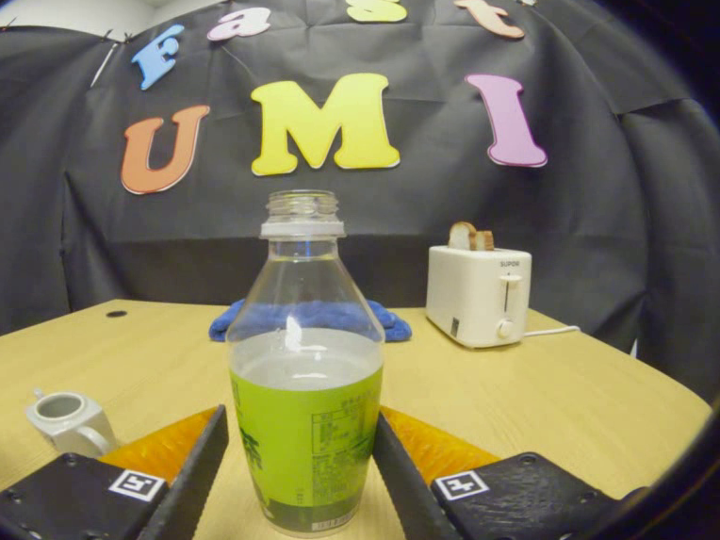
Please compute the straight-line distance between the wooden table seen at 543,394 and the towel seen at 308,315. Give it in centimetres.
33.6 centimetres
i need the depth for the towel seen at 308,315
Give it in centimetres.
10.9 centimetres
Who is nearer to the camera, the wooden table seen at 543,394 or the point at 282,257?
the point at 282,257
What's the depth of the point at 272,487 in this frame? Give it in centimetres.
10.2 centimetres
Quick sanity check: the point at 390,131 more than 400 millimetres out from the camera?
yes
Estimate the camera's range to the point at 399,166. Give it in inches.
26.3 inches
